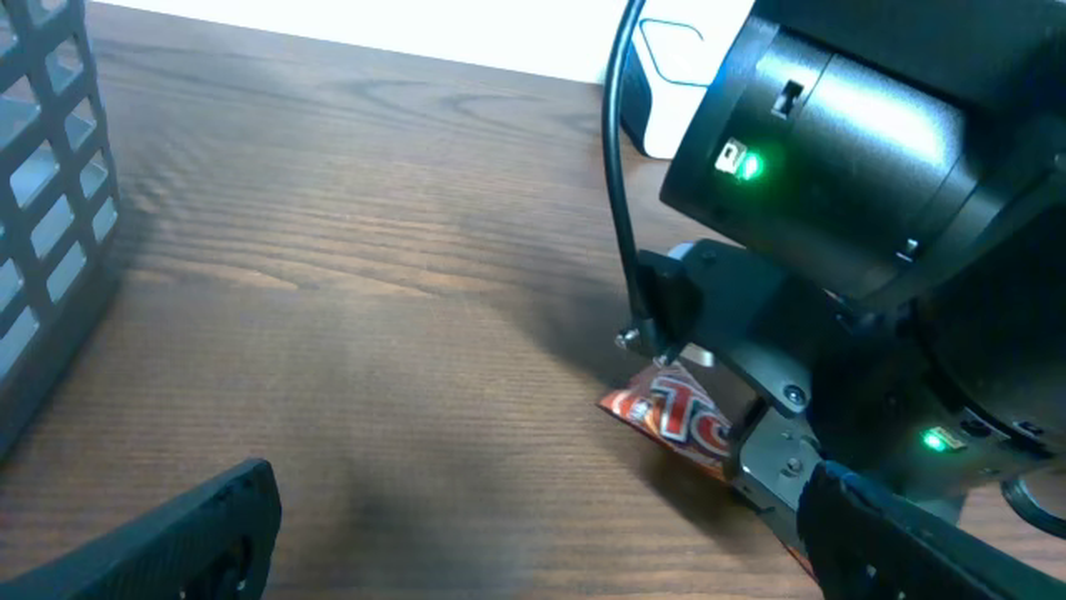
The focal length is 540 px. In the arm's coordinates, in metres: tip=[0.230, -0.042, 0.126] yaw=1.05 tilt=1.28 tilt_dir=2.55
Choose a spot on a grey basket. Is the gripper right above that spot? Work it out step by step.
Grey basket: pixel (57, 164)
Spot straight below the gripper: below the picture
Error right in the picture ≈ -0.167 m
Error up in the picture ≈ 0.128 m
Picture right, in the arm's axes = (cos(yaw), sin(yaw)) = (cos(1.05), sin(1.05)) = (0.498, 0.867)
Picture up, in the arm's axes = (-sin(yaw), cos(yaw)) = (-0.867, 0.498)
Move = error right · picture right + error up · picture up = -0.167 · (0.498, 0.867) + 0.128 · (-0.867, 0.498) = (-0.194, -0.081) m
Goal = tip + move = (0.230, -0.042) + (-0.194, -0.081) = (0.036, -0.123) m
Distance to move = √((-0.194)² + (-0.081)²) = 0.210 m
Lined up (within 0.02 m)? 0.210 ≥ 0.02, so no
